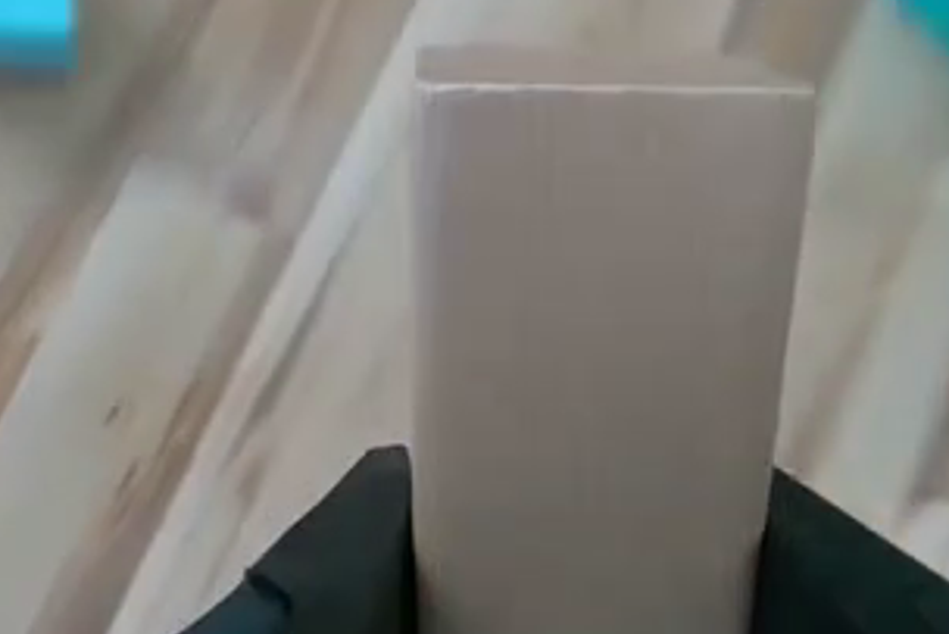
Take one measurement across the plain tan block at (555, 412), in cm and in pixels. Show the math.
True size ≈ 2.9 cm
Edges: (413, 406), (775, 423)
Size in pixels = √((775 − 413)² + (423 − 406)²) = 362 px
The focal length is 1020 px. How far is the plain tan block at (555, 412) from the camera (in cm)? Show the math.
Distance from the camera = focal length × true size ÷ size in pixels = 1020 × 2.9 ÷ 362 = 8.2 cm
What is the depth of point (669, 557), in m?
0.084
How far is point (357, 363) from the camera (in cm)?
26.6
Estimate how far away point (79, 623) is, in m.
0.240
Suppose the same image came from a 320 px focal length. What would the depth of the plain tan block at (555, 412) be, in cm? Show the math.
Distance from the camera = focal length × true size ÷ size in pixels = 320 × 2.9 ÷ 362 = 2.6 cm
